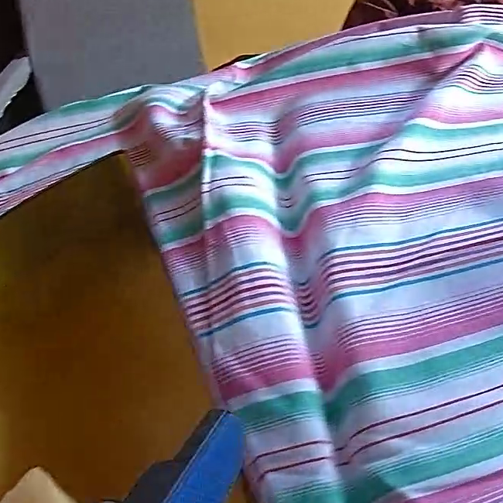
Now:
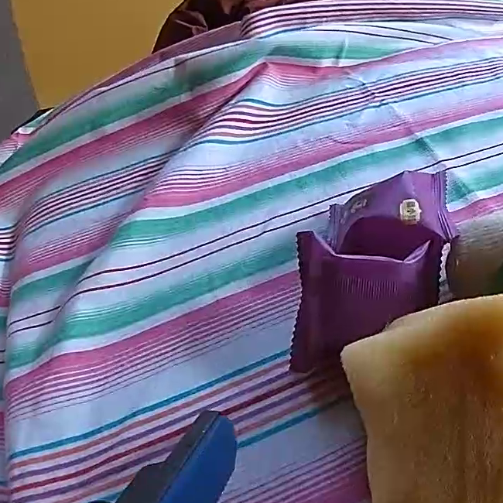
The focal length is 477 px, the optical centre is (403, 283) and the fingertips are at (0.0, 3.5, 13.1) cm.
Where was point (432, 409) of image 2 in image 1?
out of view
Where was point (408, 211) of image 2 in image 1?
out of view
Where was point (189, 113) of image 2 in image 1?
[429, 67]
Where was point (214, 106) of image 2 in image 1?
[450, 65]
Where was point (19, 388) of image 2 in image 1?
[331, 211]
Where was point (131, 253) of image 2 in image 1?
[415, 143]
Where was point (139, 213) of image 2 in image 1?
[417, 120]
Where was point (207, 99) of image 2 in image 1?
[443, 60]
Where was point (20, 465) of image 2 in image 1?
[340, 256]
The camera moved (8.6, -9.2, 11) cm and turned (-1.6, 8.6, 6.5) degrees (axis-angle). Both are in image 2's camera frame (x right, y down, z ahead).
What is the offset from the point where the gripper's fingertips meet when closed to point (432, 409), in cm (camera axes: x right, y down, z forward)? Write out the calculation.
Same point in image 1: out of view, so can't triangulate
Estimated depth ~ 12.8 cm
Right of the camera = (x - centre x) * depth / focal length = (432 - 403) * 12.8 / 477 = 0.8 cm
Down from the camera = (y - centre y) * depth / focal length = (409 - 283) * 12.8 / 477 = 3.4 cm
Offset = (right, down, depth) - fingertips = (0.8, 3.4, 12.8) - (0.0, 3.5, 13.1) = (0.8, -0.1, -0.3) cm
Between the fingers? yes
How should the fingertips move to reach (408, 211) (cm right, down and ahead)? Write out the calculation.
Same point in image 1: out of view, so can't triangulate
Estimated depth ~ 20.3 cm
Right of the camera = (x - centre x) * depth / focal length = (408 - 403) * 20.3 / 477 = 0.2 cm
Down from the camera = (y - centre y) * depth / focal length = (211 - 283) * 20.3 / 477 = -3.1 cm
Offset = (right, down, depth) - fingertips = (0.2, -3.1, 20.3) - (0.0, 3.5, 13.1) = (0.2, -6.6, 7.2) cm
Between the fingers? no
